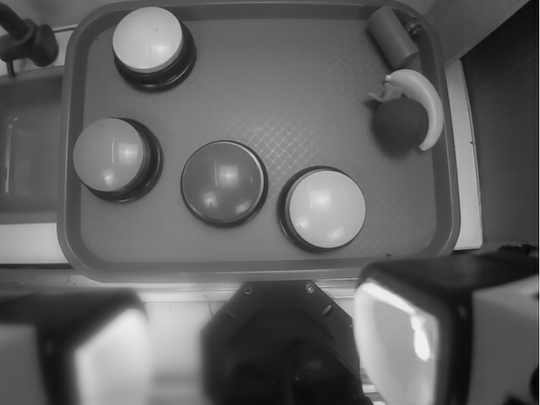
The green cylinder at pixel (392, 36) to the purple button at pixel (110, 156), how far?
That's roughly 0.310 metres.
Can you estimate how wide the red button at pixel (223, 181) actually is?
Somewhere near 0.078 metres.
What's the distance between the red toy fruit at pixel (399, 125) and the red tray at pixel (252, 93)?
The distance is about 0.151 metres.
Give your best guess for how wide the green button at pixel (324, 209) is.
0.076 metres wide.
